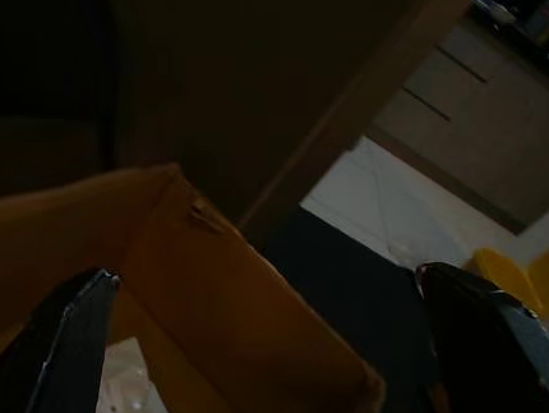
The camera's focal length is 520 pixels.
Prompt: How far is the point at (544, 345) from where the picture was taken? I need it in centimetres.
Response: 7.6 cm

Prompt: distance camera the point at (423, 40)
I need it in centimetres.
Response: 67.2 cm

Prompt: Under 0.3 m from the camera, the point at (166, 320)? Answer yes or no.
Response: No

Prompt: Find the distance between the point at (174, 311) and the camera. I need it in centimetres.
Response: 52.7 cm

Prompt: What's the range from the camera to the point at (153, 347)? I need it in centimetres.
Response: 52.0 cm

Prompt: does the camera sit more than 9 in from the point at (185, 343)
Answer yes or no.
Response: Yes

